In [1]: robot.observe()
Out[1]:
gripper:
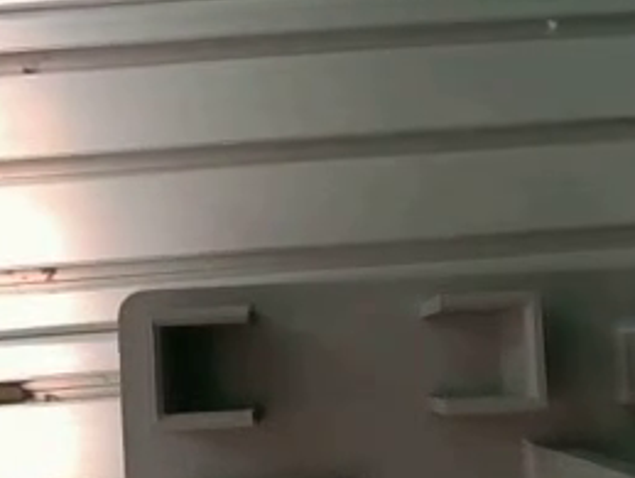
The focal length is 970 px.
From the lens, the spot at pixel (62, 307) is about 348 millimeters away.
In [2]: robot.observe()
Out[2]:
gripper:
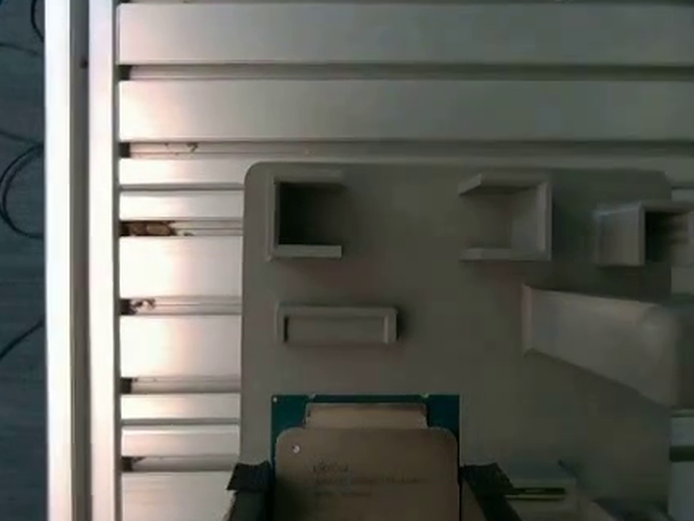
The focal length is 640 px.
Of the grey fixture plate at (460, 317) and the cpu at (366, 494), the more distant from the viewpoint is the grey fixture plate.
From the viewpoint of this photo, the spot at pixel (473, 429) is 324 millimeters away.
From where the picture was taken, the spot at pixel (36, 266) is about 1121 millimeters away.
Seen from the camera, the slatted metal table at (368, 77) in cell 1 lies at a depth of 360 millimeters.
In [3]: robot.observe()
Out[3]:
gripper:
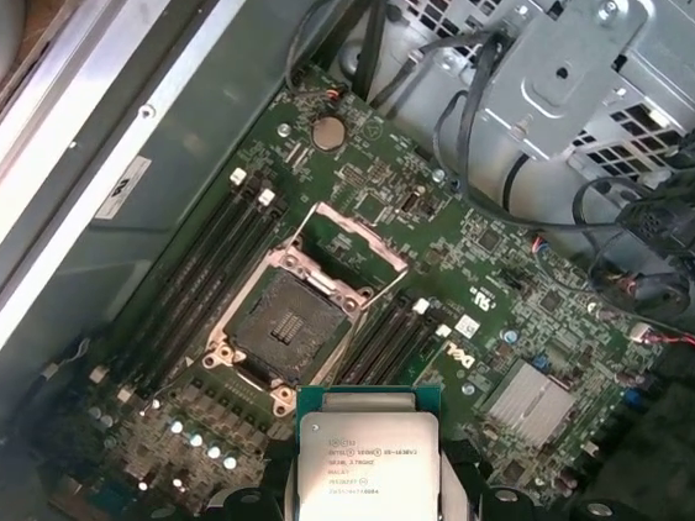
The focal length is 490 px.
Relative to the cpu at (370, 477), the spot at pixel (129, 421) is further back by 172 millimeters.
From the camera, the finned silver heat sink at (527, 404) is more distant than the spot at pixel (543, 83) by 85 millimeters.
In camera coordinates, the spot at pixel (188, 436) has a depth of 318 millimeters.
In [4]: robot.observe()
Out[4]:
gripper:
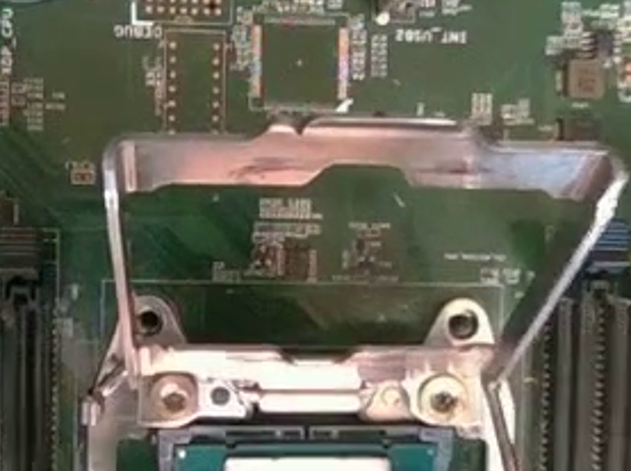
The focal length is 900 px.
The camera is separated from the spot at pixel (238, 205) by 161 millimeters.
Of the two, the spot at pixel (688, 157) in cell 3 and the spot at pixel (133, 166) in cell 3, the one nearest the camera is the spot at pixel (133, 166) in cell 3.
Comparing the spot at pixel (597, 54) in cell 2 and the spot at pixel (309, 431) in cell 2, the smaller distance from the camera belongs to the spot at pixel (309, 431) in cell 2.
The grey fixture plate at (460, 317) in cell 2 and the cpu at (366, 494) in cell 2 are 188 millimeters apart.
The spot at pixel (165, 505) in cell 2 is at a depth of 322 millimeters.
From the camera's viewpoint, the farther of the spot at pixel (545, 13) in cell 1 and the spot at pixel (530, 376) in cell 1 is the spot at pixel (545, 13) in cell 1.
